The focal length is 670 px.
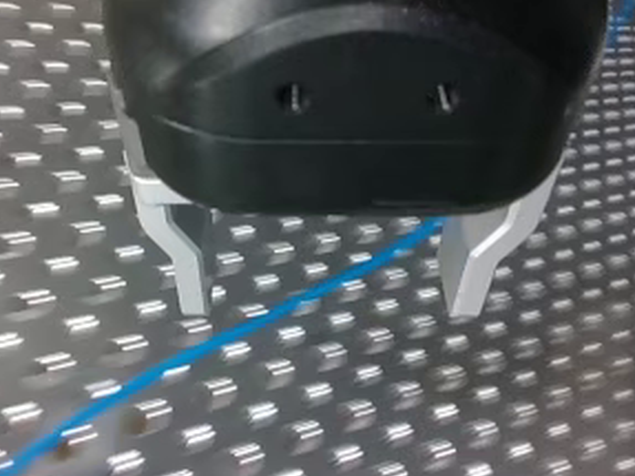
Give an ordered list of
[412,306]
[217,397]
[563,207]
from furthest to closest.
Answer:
1. [563,207]
2. [412,306]
3. [217,397]

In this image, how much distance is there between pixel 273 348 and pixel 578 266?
15.3 centimetres

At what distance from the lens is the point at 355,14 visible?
7.1 centimetres

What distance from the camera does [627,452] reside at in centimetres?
23.9

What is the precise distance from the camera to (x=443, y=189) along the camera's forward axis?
90 mm

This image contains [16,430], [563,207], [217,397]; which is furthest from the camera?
[563,207]

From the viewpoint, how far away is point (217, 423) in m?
0.180

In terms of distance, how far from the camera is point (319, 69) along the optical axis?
7.5 cm

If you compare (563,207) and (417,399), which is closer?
(417,399)

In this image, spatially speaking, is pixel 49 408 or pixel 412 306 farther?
pixel 412 306

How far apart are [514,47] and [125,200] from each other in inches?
6.26

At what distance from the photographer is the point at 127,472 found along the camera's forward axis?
16.3 cm

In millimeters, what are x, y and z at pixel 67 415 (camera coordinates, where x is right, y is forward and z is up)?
(-63, 165, -44)

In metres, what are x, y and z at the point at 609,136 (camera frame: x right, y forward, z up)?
(0.154, 0.367, 0.054)

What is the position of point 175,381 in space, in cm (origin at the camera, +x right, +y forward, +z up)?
(-3.9, 18.2, -4.0)

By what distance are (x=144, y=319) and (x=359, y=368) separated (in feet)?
0.225

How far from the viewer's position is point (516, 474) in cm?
21.3

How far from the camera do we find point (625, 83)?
0.412 metres

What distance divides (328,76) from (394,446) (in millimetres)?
150

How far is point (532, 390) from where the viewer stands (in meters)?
0.237

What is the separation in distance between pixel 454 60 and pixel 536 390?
0.618 feet
